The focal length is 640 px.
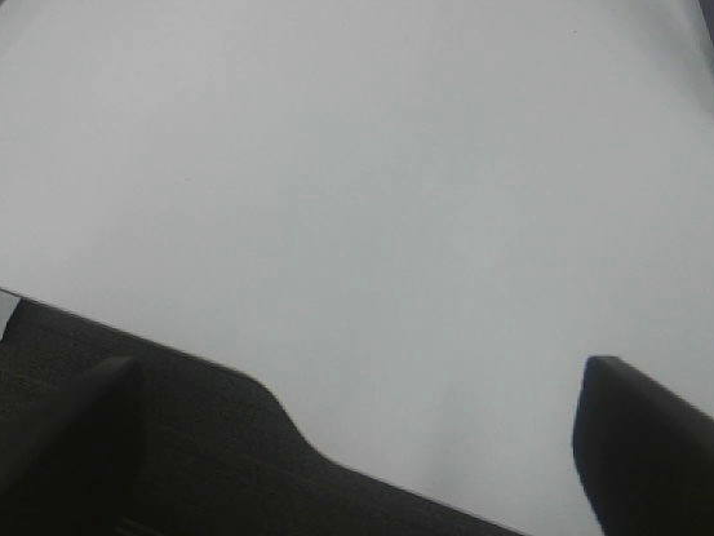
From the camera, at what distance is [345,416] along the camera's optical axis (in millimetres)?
327

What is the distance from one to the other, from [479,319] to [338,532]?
812mm

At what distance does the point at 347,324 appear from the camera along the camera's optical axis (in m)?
0.34

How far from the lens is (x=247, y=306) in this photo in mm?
347

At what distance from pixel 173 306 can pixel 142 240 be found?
44 mm

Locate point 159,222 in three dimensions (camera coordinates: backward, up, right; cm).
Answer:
(-36.6, 2.6, -11.2)

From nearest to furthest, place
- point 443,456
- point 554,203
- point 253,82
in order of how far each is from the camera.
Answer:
point 443,456 → point 554,203 → point 253,82

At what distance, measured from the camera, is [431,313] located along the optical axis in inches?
13.42

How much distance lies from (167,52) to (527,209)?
242 mm

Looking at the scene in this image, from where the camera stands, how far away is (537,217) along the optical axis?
0.35 meters

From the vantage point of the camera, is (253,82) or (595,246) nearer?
(595,246)

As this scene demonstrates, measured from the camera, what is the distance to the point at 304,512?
1.06m

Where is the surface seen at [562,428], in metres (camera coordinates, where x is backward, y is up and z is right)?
(-0.319, -0.077, 0.100)

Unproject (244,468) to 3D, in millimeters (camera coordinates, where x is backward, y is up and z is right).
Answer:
(-1086, -328, -184)

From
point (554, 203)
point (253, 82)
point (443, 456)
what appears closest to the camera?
point (443, 456)

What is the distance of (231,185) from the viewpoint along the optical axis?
1.216ft

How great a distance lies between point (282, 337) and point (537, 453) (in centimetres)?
13.9

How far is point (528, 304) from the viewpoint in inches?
13.37

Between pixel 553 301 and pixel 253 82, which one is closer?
pixel 553 301

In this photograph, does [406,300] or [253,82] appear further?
[253,82]

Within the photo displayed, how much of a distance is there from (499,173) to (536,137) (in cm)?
3.2

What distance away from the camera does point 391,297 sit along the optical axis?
0.34m
